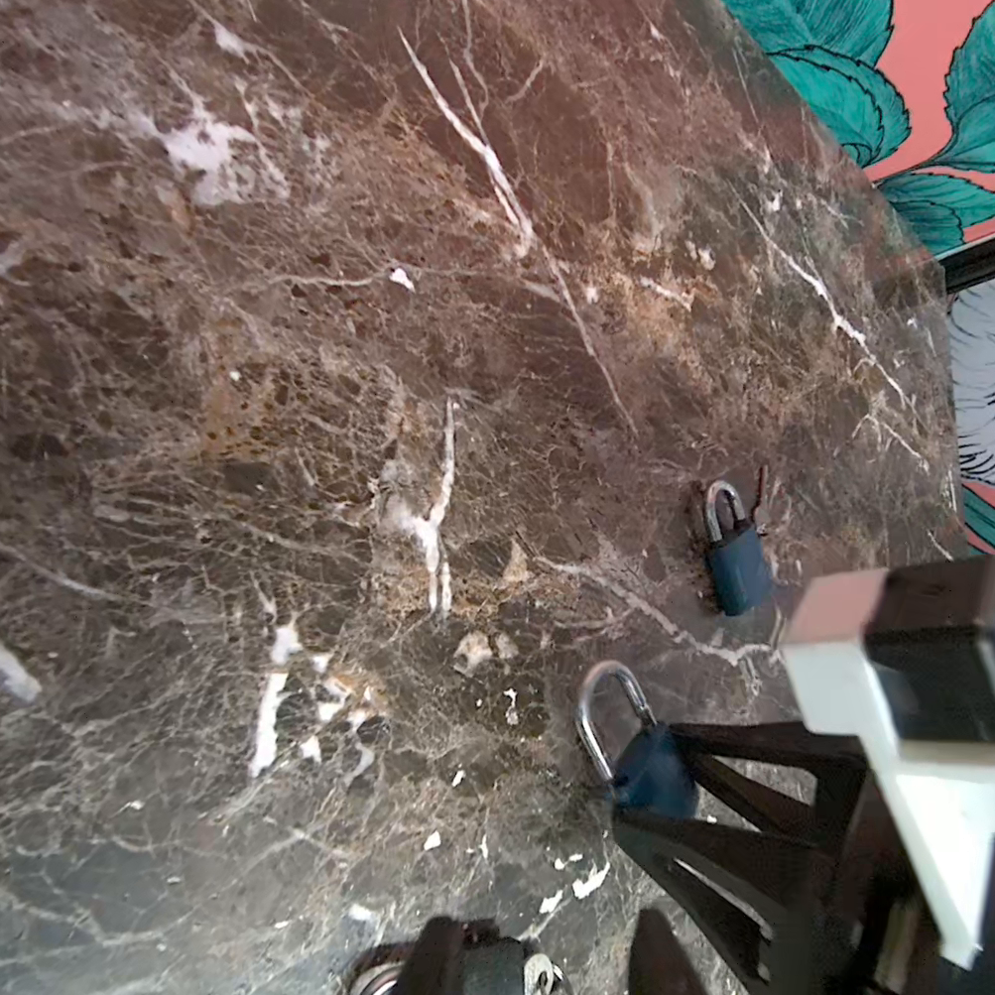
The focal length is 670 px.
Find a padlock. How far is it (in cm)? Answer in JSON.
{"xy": [738, 563], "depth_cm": 33.5}
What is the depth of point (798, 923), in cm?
18.2
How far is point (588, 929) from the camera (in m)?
0.260
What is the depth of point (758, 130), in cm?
42.9
